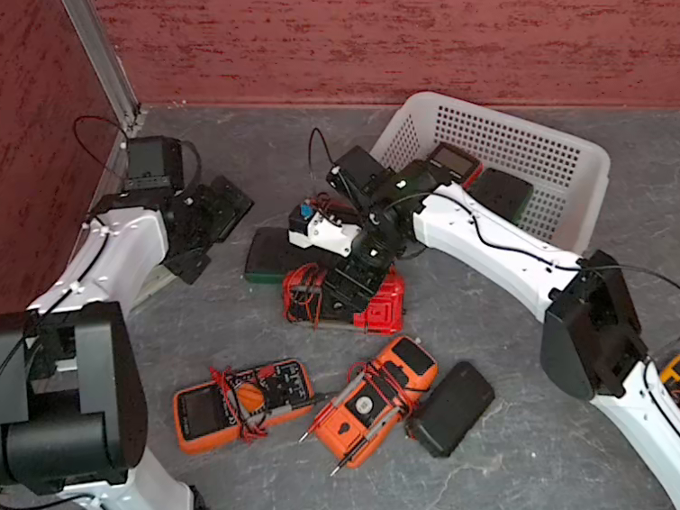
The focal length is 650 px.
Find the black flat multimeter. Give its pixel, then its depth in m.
(456, 403), 0.856 m
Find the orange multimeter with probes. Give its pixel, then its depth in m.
(375, 396), 0.846 m
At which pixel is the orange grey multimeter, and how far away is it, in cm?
(222, 411), 82.9 cm
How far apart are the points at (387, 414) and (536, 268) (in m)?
0.33
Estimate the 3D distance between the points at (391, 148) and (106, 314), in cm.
63.1
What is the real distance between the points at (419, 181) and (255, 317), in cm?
40.0
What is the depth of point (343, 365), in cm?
91.2
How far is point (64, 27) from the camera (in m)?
1.06
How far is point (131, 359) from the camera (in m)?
0.50
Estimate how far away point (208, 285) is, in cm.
99.6
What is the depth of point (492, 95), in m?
1.26
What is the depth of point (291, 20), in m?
1.12
